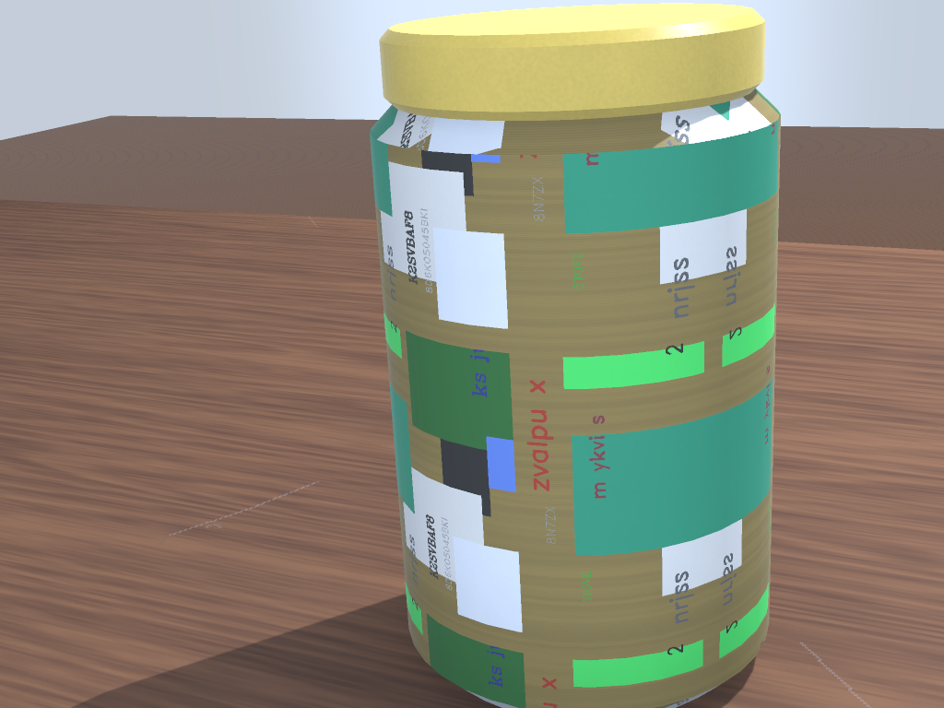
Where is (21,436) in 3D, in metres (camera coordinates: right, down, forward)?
(-0.155, 0.028, 0.436)

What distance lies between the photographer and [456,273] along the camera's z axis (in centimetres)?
23.5

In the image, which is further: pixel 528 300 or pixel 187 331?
pixel 187 331

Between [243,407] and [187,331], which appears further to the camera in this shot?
[187,331]

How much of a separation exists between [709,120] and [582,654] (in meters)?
0.106

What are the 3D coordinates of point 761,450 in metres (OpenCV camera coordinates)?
(0.059, 0.020, 0.258)

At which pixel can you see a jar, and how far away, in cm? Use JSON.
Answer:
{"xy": [582, 346], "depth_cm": 23.1}

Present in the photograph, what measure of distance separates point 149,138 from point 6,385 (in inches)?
207.28

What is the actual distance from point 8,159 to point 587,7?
5.323 meters

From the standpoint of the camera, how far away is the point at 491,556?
0.822 feet

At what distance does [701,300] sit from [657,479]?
35mm

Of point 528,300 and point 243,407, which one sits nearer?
point 528,300

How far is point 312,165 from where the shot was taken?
465.3cm

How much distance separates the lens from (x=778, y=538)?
335 millimetres

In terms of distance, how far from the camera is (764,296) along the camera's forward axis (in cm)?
24.8

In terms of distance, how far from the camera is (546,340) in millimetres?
231

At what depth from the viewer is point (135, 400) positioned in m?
0.465

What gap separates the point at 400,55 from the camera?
236 mm
